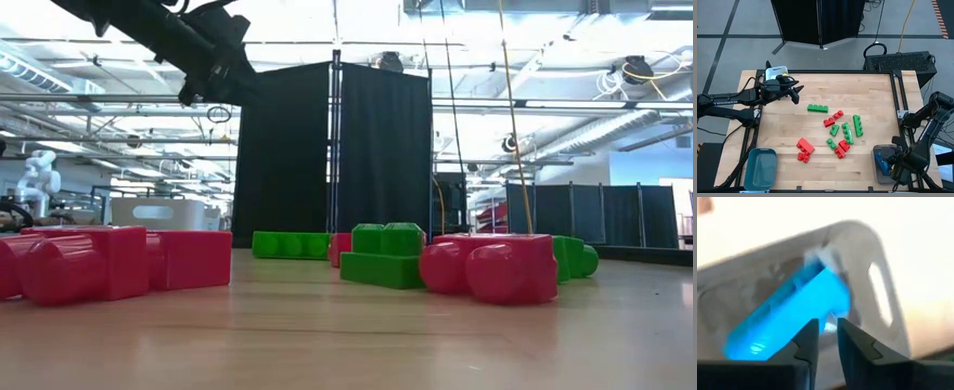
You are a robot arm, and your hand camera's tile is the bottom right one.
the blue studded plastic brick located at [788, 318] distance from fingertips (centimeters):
6.1
